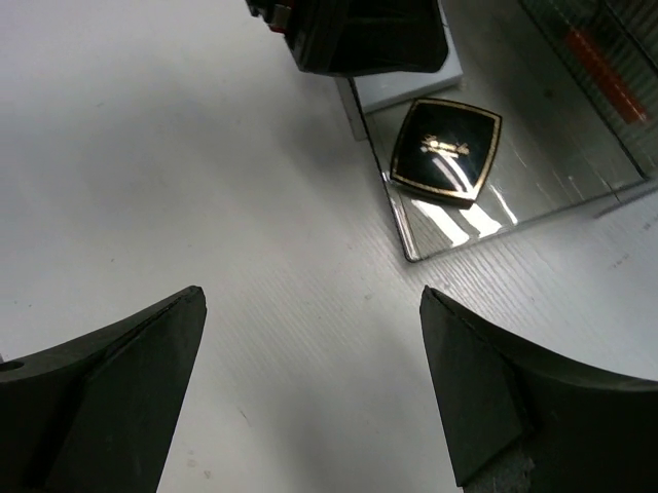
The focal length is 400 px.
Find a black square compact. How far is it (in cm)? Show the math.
Location: (446, 144)
Edges: (429, 197), (461, 102)
Span in the image = sqrt((461 - 429)^2 + (197 - 102)^2) = 100 px
Physical span ≈ 6.9 cm
Depth = focal length * physical span / span in the image = 400 * 6.9 / 100 = 27.6 cm
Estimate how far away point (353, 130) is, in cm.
31.4
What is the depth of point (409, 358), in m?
0.284
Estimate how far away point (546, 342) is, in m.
0.269
